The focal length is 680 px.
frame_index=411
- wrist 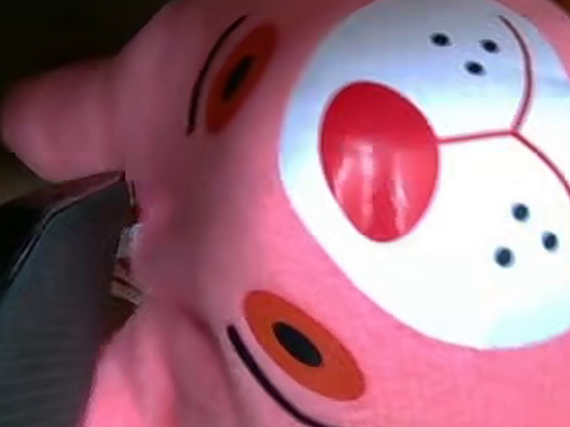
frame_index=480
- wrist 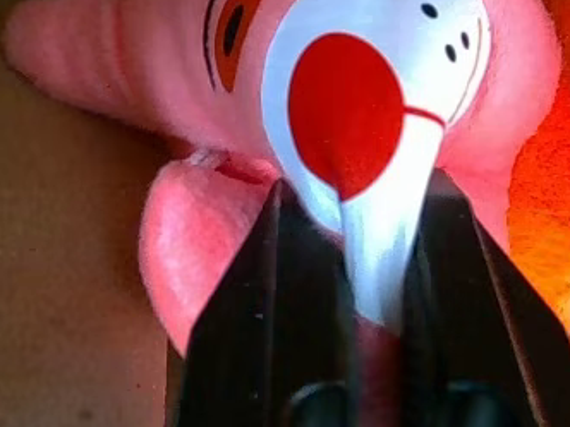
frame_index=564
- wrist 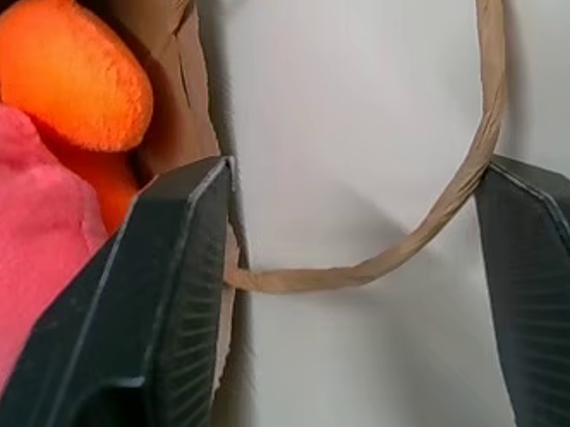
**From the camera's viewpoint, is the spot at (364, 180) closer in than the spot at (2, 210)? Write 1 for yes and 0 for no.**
1

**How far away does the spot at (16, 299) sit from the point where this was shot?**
Approx. 15.3 cm.

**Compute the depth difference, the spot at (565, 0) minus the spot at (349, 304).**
Approx. -3.8 cm.

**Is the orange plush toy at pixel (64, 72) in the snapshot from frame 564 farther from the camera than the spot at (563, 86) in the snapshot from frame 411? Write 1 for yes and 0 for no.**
1

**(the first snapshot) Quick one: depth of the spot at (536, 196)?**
Approx. 7.6 cm.

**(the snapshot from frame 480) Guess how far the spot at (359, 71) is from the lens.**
Approx. 7.4 cm.

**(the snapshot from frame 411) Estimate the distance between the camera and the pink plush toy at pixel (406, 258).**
Approx. 7.3 cm.

